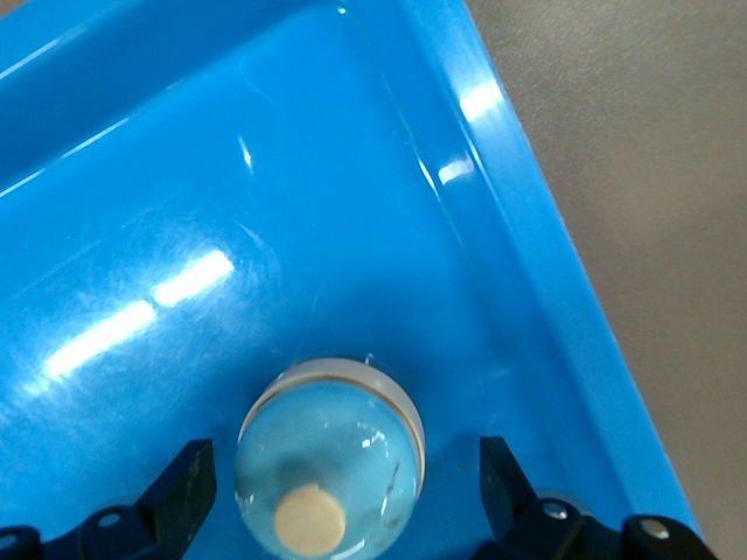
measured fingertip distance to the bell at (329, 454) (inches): 1.6
